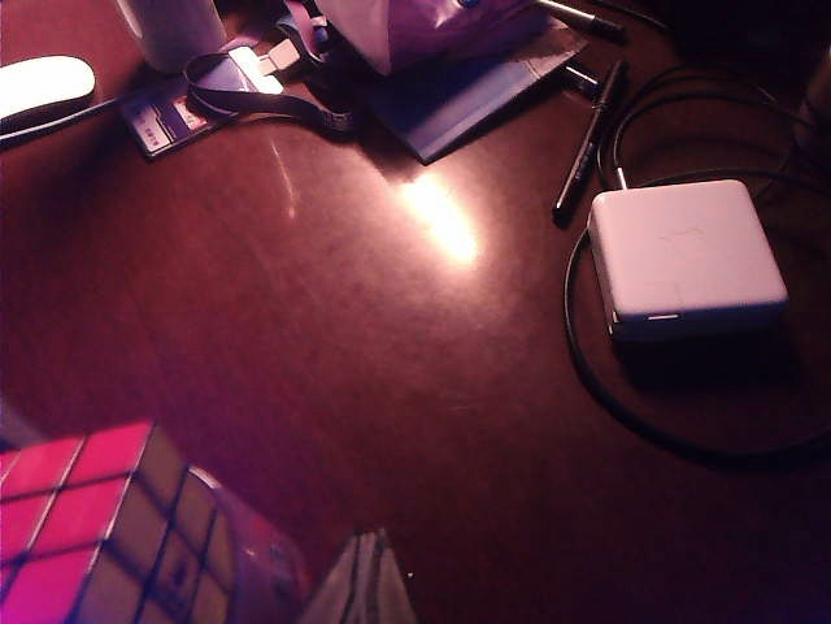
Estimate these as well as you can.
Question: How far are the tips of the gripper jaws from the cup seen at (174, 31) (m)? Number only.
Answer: 0.434

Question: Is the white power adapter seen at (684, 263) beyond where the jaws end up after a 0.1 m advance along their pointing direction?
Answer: yep

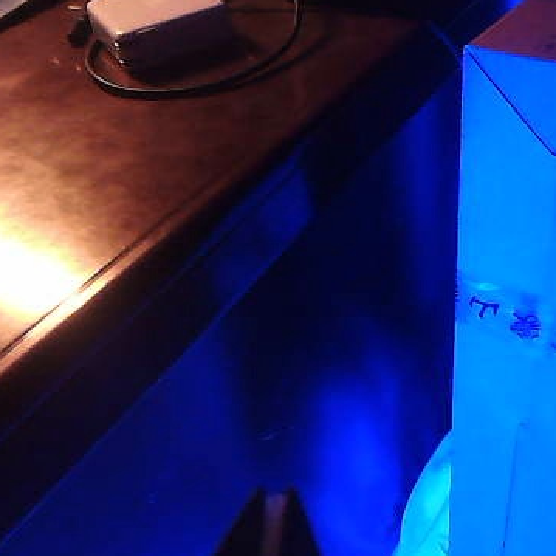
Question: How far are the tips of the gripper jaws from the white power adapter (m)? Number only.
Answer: 0.419

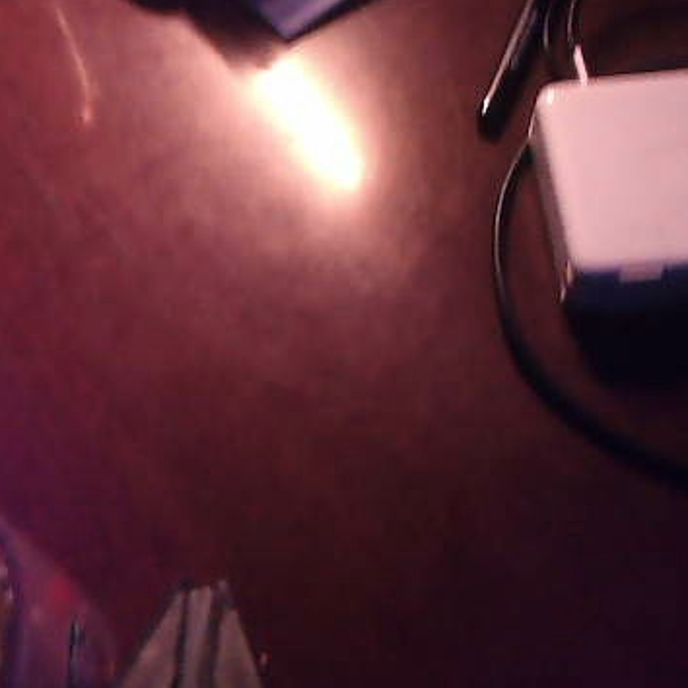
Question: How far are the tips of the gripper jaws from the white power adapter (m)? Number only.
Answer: 0.242

